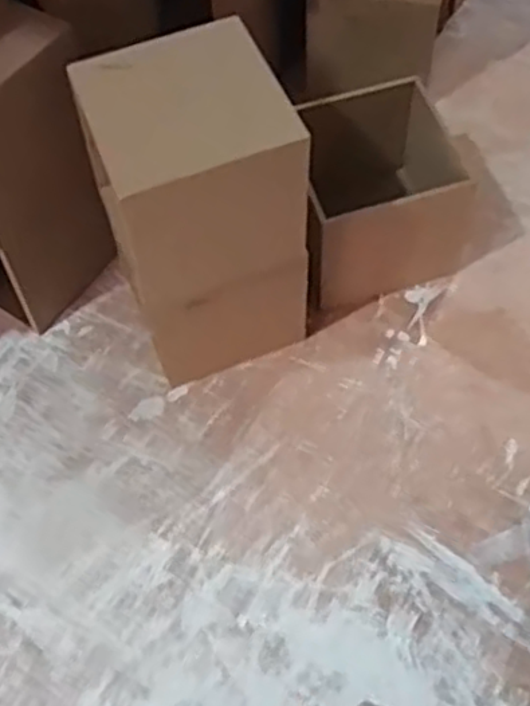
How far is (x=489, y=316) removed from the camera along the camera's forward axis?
647mm

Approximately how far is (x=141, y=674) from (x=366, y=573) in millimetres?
154

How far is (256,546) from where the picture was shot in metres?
0.56

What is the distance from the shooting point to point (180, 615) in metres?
0.54

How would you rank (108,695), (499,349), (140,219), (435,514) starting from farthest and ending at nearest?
(499,349) → (435,514) → (108,695) → (140,219)

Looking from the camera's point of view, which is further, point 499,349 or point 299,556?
point 499,349

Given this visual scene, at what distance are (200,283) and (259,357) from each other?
0.11m

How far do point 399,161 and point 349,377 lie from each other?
0.18 metres

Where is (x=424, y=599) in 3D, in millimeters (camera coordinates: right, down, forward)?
(99, 154, 542)

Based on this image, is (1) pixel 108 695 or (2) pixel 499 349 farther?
(2) pixel 499 349

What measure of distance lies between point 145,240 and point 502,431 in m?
0.29

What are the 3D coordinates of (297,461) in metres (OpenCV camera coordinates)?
(0.022, 0.075, 0.591)

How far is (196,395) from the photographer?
618mm

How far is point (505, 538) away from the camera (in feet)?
1.84

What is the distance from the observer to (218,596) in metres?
0.54

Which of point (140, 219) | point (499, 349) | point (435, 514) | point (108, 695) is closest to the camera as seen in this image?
point (140, 219)

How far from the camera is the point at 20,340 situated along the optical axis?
64.8 centimetres

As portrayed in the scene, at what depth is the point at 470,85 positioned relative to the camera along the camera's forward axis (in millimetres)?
767

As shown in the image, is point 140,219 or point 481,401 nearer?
point 140,219

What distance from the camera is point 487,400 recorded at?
0.61m

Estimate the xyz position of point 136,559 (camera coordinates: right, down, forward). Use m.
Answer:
(-0.085, 0.135, 0.554)

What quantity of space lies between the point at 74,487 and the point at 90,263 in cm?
17.8

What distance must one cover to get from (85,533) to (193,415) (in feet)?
0.37
